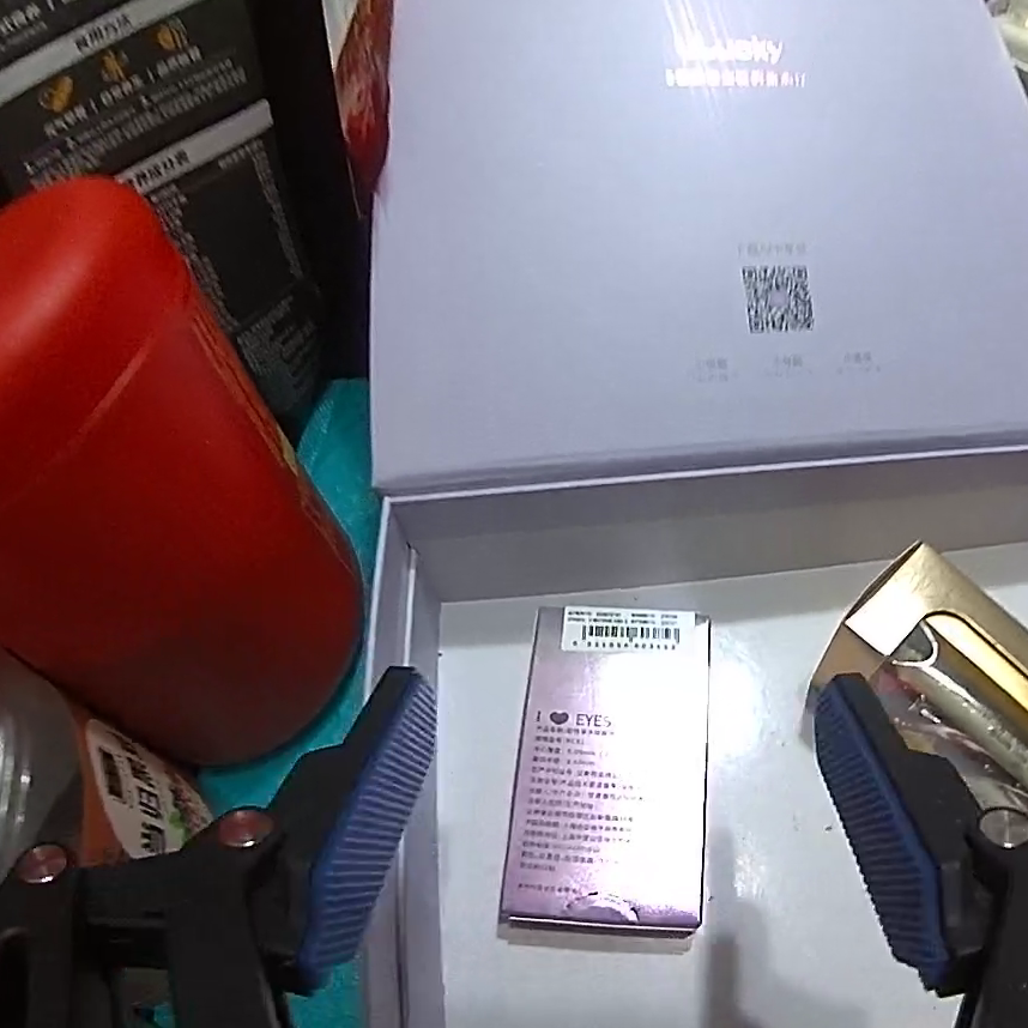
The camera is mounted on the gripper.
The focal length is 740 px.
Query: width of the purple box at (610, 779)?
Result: 50 millimetres
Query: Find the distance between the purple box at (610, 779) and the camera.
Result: 181 millimetres
